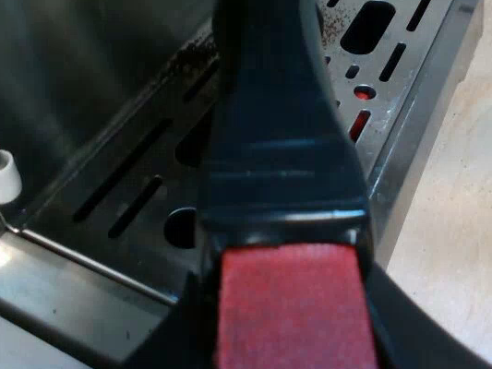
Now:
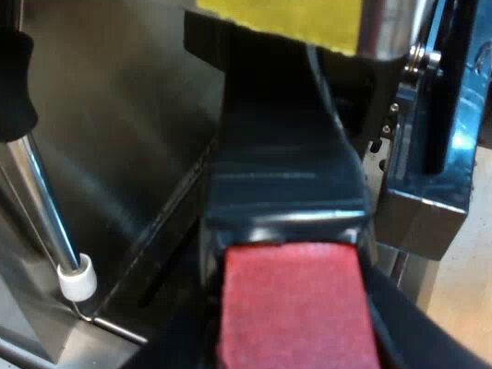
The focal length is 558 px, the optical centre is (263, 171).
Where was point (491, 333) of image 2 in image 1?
[462, 271]
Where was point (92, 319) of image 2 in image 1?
[20, 231]
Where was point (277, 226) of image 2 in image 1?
moved
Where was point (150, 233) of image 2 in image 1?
[94, 146]
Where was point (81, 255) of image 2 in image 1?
[2, 151]
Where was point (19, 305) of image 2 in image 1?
out of view
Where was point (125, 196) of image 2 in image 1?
[61, 96]
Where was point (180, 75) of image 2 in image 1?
out of view
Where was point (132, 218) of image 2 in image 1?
[71, 124]
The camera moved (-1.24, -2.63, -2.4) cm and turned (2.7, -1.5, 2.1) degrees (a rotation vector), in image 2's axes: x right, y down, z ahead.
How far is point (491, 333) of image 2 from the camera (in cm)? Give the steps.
Same point in image 1: (462, 271)
Lens distortion: small
With the camera's turn undone = (462, 271) rotated by (-2.7, 1.5, -2.1) degrees = (485, 292)
Disparity in y = 292 - 333 = -41 px
Pixels from centre = 292 - 171 = 121 px
Depth = (focal length * move down - pixels from centre * move ahead) / disparity = (558 * (-2.63) - 121 * (-2.4)) / (-41) = (-1467.54 - (-290.4)) / (-41) = -1177.14 / (-41) = 28.7 cm
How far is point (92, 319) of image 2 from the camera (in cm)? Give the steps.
Same point in image 1: (20, 231)
Lens distortion: small
With the camera's turn undone = (20, 231) rotated by (-2.7, 1.5, -2.1) degrees = (38, 266)
Disparity in x = 38 - 92 = -54 px
Pixels from centre = 38 - 263 = -225 px
Depth = (focal length * move right - pixels from centre * move ahead) / disparity = (558 * (-1.24) - (-225) * (-2.4)) / (-54) = (-691.92 - 540) / (-54) = -1231.92 / (-54) = 22.8 cm
